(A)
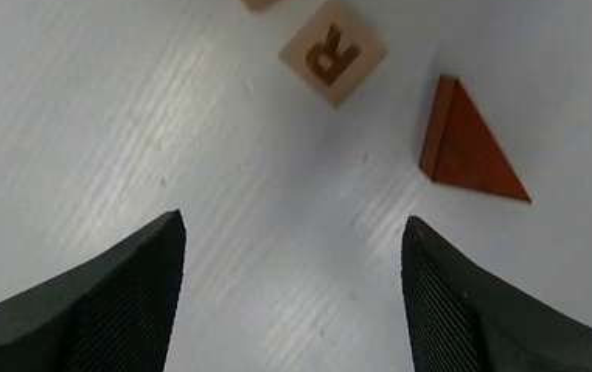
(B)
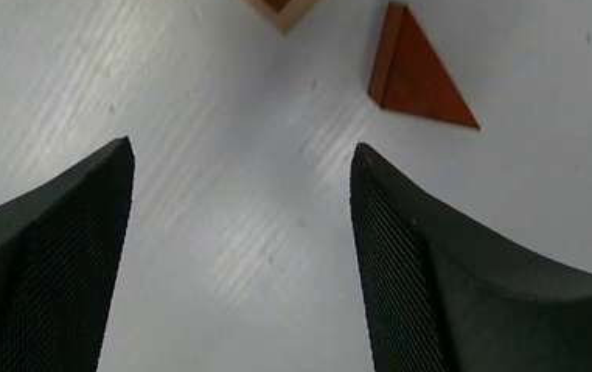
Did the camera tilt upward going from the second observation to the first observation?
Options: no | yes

yes

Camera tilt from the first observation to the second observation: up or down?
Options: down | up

down

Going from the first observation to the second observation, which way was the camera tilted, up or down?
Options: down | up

down

